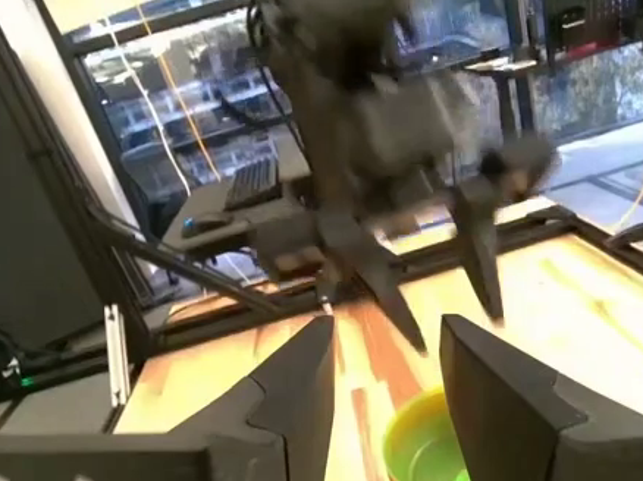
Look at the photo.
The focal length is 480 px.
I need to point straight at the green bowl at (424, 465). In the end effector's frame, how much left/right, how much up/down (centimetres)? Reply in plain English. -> The alignment correction needed for the green bowl at (424, 465) in the gripper frame is 5.2 centimetres to the right and 24.2 centimetres down.
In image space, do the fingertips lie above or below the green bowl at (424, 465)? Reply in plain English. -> In the image, the fingertips are above the green bowl at (424, 465).
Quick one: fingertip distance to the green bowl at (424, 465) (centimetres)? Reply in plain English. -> Right now, the green bowl at (424, 465) is 32.1 centimetres from the gripper tips.
